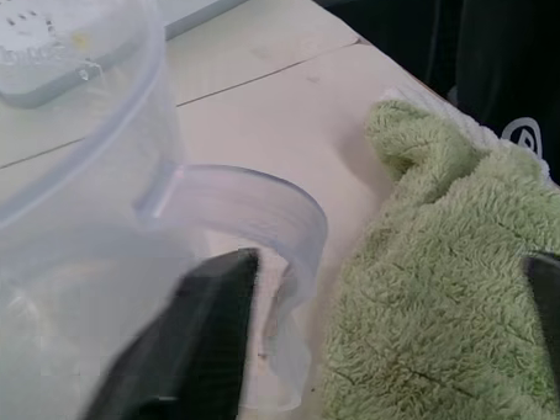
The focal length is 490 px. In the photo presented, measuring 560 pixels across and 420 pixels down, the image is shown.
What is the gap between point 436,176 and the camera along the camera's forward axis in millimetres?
166

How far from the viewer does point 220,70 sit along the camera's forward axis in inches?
11.09

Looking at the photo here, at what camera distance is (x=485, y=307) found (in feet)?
0.407

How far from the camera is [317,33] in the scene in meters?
0.307

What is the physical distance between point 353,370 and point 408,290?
0.090 feet

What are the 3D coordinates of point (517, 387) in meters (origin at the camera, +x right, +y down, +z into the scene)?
(0.056, 0.042, 0.108)

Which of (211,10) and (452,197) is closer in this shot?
(452,197)

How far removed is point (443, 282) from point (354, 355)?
33 millimetres

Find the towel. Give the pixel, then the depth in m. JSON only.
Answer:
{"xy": [465, 360], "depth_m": 0.113}

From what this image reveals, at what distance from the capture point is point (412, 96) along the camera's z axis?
0.212m

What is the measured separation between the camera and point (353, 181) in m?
0.206

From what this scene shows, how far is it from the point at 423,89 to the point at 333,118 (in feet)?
0.171

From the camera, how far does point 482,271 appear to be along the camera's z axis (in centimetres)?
13.2

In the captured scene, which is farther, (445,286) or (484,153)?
(484,153)

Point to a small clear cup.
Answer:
(59,274)

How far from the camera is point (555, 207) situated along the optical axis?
0.447ft

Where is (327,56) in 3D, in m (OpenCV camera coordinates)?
(0.029, -0.090, 0.288)

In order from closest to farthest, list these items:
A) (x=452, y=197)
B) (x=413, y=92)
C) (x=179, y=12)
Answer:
1. (x=452, y=197)
2. (x=413, y=92)
3. (x=179, y=12)

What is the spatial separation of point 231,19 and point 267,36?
0.109 ft
